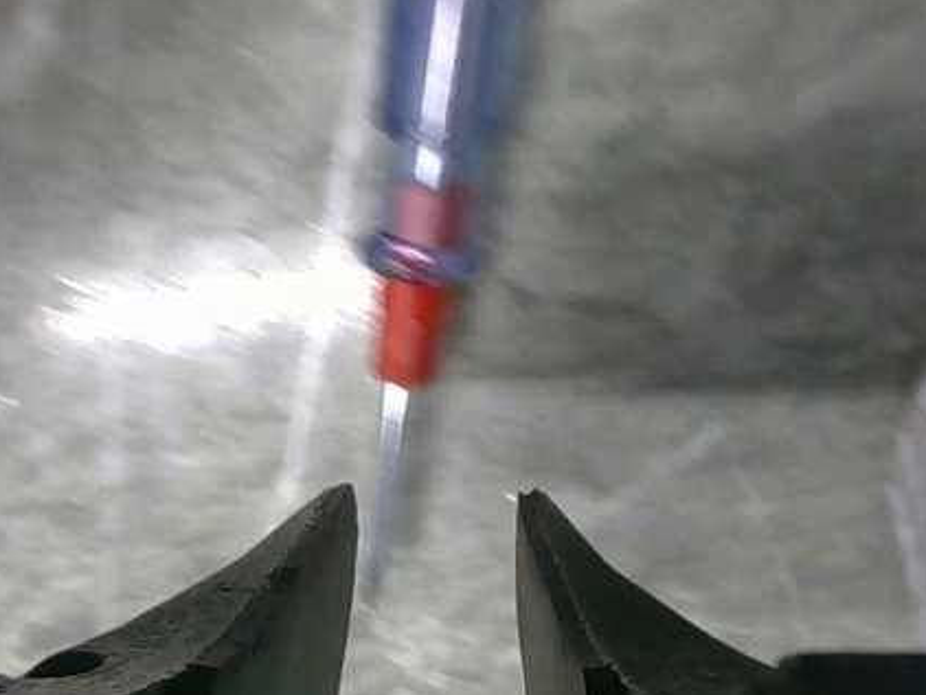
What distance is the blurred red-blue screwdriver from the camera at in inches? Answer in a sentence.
The blurred red-blue screwdriver sits about 5.5 inches away.
